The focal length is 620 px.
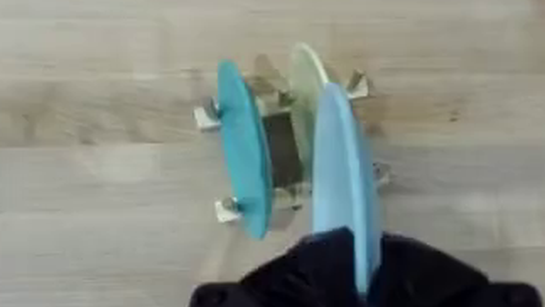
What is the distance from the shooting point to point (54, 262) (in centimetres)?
45.4

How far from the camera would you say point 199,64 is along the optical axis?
18.58 inches

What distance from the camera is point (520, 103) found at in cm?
47.1

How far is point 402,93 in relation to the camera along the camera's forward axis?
47.1 cm

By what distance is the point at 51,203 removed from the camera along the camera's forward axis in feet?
1.507

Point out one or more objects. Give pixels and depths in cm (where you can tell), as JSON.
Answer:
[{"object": "pale sky-blue plate", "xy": [339, 184]}, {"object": "dish rack", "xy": [291, 147], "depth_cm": 45.7}, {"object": "teal plate", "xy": [242, 144]}]

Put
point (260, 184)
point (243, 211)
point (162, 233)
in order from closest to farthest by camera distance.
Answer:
point (260, 184)
point (243, 211)
point (162, 233)

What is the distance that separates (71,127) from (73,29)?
0.231 feet

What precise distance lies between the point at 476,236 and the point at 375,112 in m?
0.125

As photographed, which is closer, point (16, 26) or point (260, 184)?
point (260, 184)

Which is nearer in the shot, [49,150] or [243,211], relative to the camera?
[243,211]

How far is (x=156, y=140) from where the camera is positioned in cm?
46.5

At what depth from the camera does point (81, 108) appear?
1.532 ft

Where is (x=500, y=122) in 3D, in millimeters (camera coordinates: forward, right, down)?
(469, 179, -25)

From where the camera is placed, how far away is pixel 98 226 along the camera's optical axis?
458 millimetres

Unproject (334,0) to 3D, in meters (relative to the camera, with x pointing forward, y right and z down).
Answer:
(0.479, 0.049, -0.116)

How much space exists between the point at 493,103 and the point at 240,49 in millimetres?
199

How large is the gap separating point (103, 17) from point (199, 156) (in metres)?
0.120
